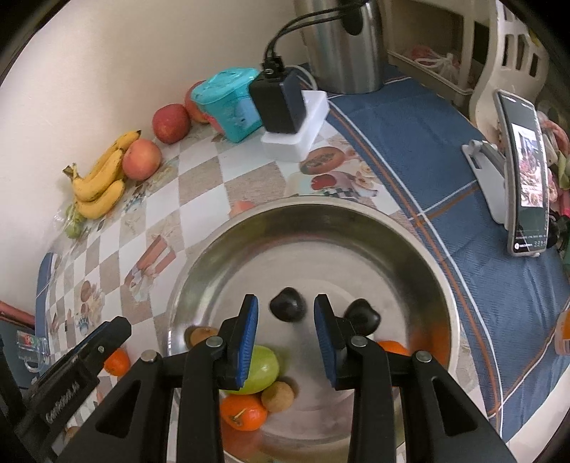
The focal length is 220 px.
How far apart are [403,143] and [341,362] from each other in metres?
0.242

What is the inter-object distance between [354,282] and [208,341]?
0.418ft

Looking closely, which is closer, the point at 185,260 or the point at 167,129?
the point at 185,260

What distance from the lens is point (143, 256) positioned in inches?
9.63

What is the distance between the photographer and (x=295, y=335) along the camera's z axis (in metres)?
0.167

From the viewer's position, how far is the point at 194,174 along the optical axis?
0.271 m

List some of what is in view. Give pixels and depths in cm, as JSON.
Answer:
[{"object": "counter", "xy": [220, 171], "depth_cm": 25.9}, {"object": "large round steel bowl", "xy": [409, 235], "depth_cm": 13.9}]

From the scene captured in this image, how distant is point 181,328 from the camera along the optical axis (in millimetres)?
170

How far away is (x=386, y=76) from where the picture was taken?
268mm

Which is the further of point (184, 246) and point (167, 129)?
point (167, 129)

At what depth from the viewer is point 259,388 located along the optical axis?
132 mm

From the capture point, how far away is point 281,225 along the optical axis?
0.186 metres

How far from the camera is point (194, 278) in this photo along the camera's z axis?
18.0 cm

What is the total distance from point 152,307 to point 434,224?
12.19 inches

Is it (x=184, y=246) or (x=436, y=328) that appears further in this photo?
(x=184, y=246)

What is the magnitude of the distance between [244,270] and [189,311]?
0.064 m

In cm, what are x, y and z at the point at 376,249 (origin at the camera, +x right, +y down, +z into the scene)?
(7.3, 0.4, 16.2)

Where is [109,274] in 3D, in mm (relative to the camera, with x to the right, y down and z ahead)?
(-270, 46, 256)
